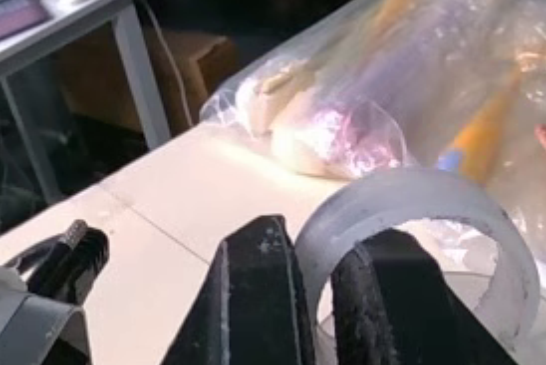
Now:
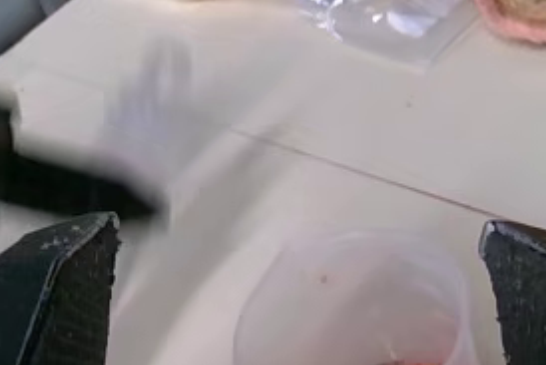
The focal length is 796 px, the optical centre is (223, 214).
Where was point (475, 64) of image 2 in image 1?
out of view
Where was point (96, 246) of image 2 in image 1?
on the gripper
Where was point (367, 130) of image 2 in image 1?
out of view
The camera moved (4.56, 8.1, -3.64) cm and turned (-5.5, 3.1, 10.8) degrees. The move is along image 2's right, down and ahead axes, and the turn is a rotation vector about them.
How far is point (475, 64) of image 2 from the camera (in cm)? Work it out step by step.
Match in image 1: out of view, so can't triangulate
Depth by eye ≈ 46.2 cm
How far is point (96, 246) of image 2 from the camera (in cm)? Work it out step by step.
Match in image 1: it moves with the camera, so can't triangulate
Depth by eye ≈ 8.8 cm
